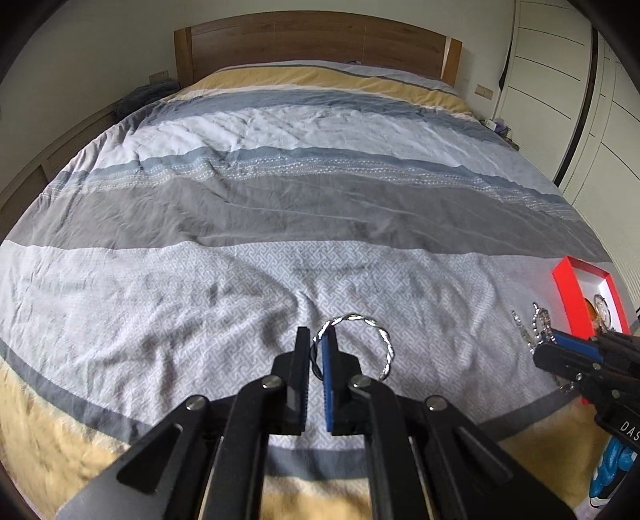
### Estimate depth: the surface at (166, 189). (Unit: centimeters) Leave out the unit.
30.8

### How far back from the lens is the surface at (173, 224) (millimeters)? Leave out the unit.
255

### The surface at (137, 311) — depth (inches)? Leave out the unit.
7.0

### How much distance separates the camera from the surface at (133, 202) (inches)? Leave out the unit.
11.4

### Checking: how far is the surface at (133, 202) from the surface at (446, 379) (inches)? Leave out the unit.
17.6

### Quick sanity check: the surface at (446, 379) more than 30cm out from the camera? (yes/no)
No.

